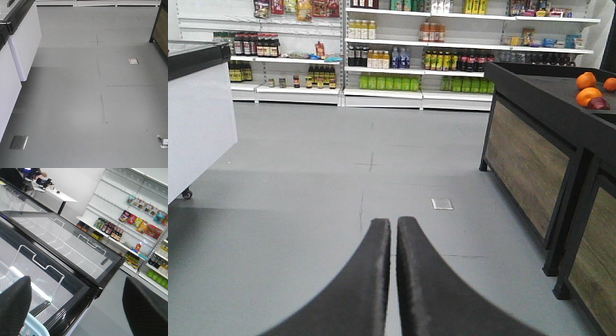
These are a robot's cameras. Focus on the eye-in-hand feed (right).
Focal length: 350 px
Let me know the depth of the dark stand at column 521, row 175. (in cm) 183.1 centimeters.
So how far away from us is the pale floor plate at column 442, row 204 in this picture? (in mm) 2050 millimeters.
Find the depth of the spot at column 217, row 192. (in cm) 206.3 centimeters.
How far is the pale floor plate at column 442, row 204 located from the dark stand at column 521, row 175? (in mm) 474 millimeters.
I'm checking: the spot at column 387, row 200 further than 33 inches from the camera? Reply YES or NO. YES.
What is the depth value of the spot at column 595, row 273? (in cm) 115.6 centimeters.
